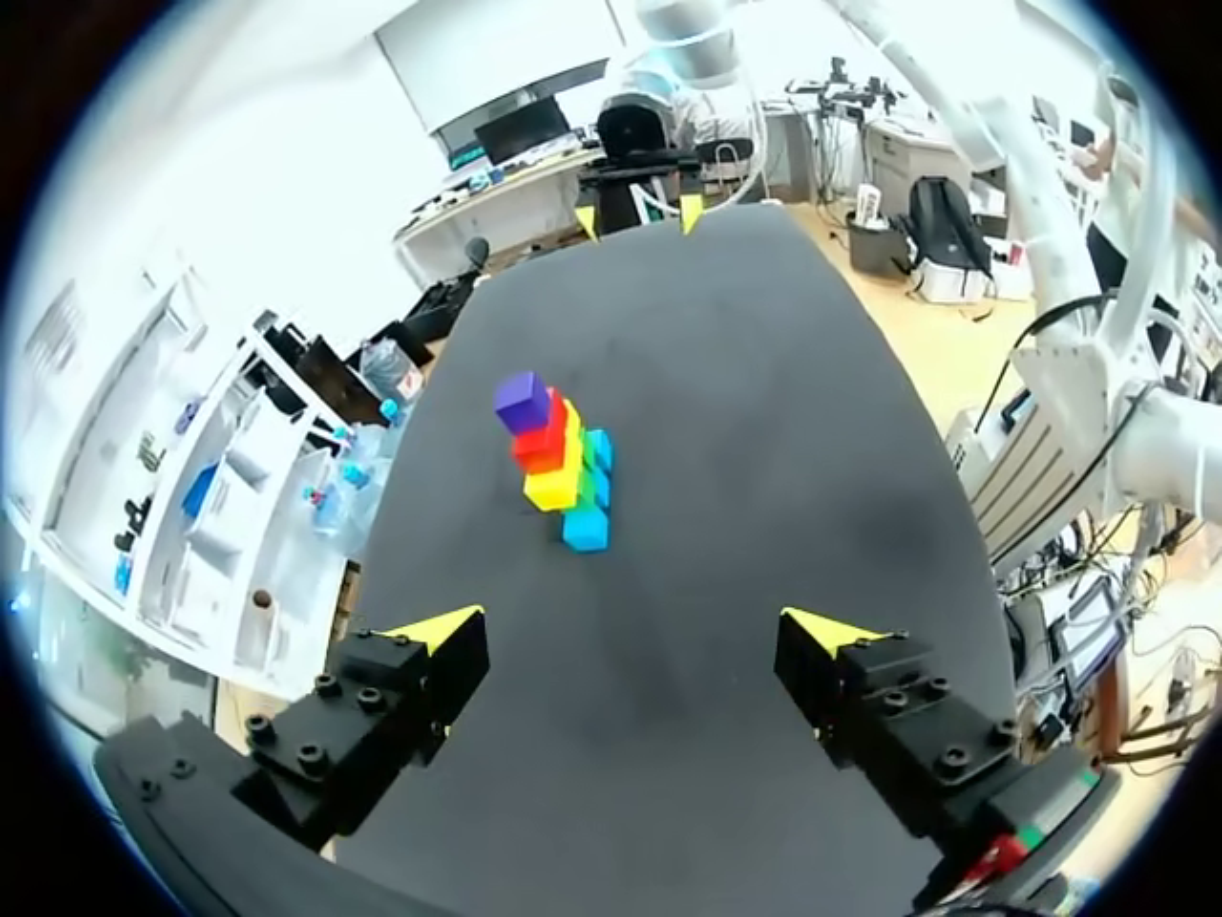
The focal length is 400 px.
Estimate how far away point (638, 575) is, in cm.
33.0
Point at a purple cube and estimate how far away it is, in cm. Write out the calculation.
Pixel: (524, 405)
Endpoints: (512, 377), (533, 431)
Size in pixels = √((533 - 512)² + (431 - 377)²) = 58 px
Physical size ≈ 4.1 cm
Distance = focal length × physical size / size in pixels = 400 × 4.1 / 58 = 28.3 cm
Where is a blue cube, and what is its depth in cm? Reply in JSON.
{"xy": [587, 526], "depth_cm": 33.5}
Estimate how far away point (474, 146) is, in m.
2.297
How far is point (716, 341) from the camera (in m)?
0.463
